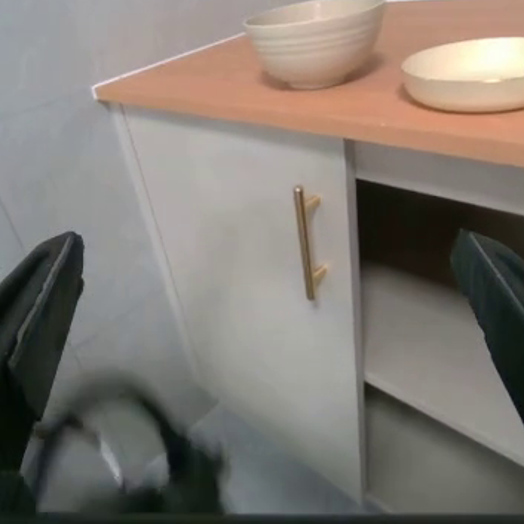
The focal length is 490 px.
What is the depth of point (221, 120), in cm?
56.5
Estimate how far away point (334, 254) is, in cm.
54.6
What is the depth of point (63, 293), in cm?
10.3
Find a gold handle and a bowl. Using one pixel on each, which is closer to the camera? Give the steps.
Gold handle: pixel (305, 204), depth ≈ 51.0 cm
Bowl: pixel (312, 36), depth ≈ 45.5 cm
Compare the depths: 45.5 < 51.0
Closer to the camera: bowl
